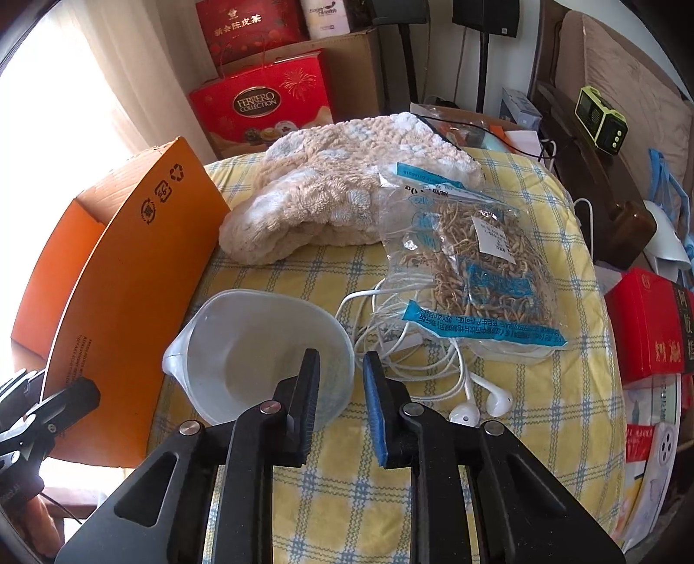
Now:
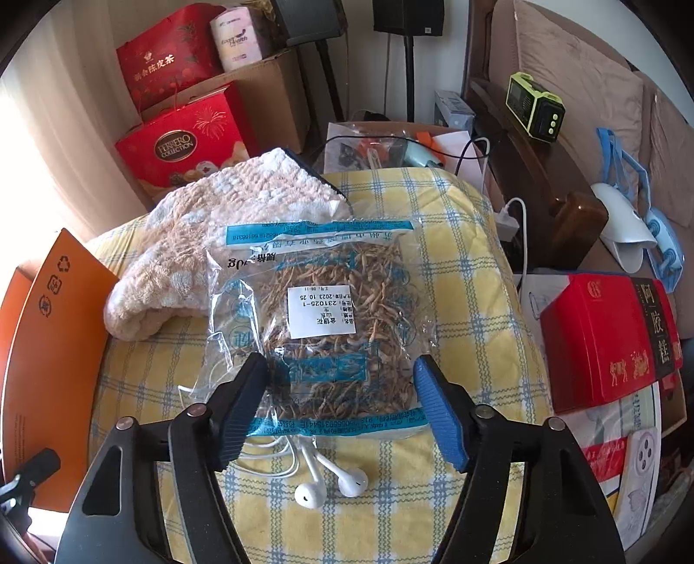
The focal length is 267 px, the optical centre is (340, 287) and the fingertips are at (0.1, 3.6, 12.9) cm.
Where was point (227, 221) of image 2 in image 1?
[377, 161]
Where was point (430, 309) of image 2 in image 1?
[546, 266]
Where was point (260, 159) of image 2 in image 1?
[390, 117]
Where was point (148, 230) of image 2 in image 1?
[269, 161]
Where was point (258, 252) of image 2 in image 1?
[431, 187]
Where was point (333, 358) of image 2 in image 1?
[508, 279]
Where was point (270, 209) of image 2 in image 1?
[422, 159]
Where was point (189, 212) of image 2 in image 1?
[326, 149]
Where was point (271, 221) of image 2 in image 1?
[427, 169]
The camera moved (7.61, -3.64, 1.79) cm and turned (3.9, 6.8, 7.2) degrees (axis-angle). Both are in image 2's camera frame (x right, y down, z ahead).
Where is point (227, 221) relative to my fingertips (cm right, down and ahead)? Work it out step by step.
In image 1: (377, 161)
Lens distortion: too large to triangulate
Estimated depth ≈ 17.8 cm
Right of the camera ≈ -8.2 cm
Down from the camera ≈ -4.9 cm
Offset = (right, down, depth) - fingertips = (-8.2, -4.9, 17.8) - (0.1, 3.6, 12.9) = (-8.3, -8.5, 4.9) cm
Would closing now pinch that exact spot? no
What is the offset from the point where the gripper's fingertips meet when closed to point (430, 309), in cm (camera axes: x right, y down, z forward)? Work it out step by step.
In image 1: (546, 266)
Lens distortion: too large to triangulate
Estimated depth ≈ 15.8 cm
Right of the camera ≈ 5.6 cm
Down from the camera ≈ 1.4 cm
Offset = (right, down, depth) - fingertips = (5.6, 1.4, 15.8) - (0.1, 3.6, 12.9) = (5.5, -2.2, 2.9) cm
Would closing now pinch that exact spot? no
